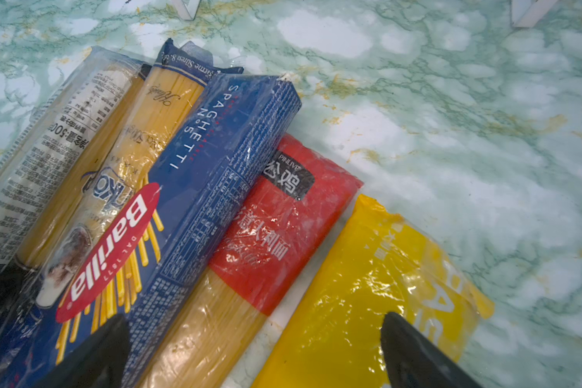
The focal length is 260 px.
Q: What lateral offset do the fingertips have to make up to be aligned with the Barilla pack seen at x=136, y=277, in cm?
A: left by 6.1 centimetres
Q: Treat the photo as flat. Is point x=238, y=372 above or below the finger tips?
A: below
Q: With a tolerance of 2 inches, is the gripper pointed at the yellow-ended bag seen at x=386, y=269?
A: no
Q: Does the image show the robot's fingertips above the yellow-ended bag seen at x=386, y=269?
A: no
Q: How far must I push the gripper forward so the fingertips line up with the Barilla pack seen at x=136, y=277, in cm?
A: 3.9 centimetres
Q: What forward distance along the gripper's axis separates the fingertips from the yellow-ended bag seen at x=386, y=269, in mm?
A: 45 millimetres
